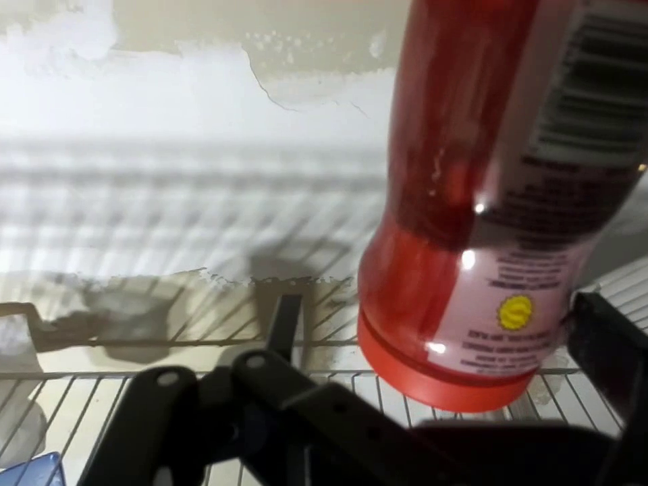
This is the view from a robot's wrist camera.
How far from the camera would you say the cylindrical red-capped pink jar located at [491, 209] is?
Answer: about 12.7 cm
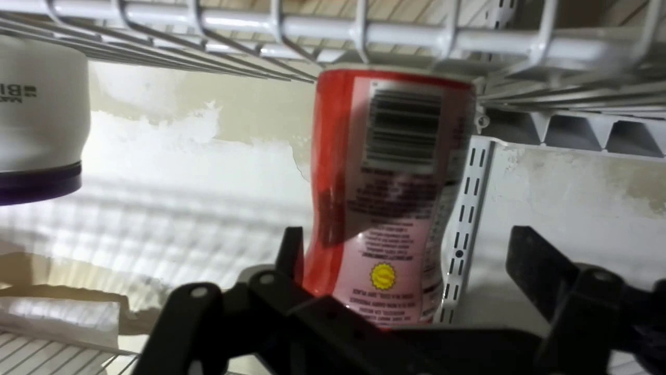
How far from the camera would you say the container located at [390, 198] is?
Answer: about 15.1 cm
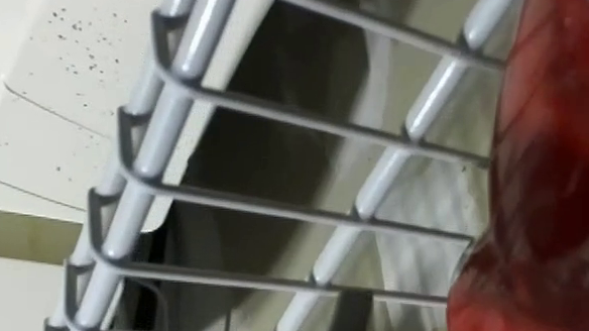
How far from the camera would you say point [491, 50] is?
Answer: about 15.3 cm
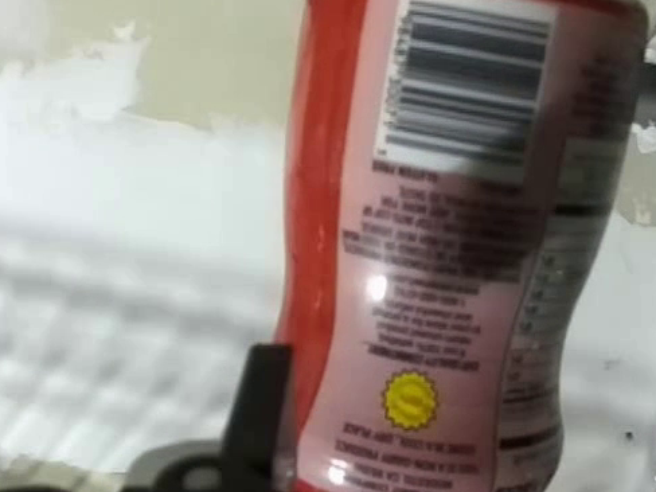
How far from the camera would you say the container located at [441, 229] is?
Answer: about 18.0 cm
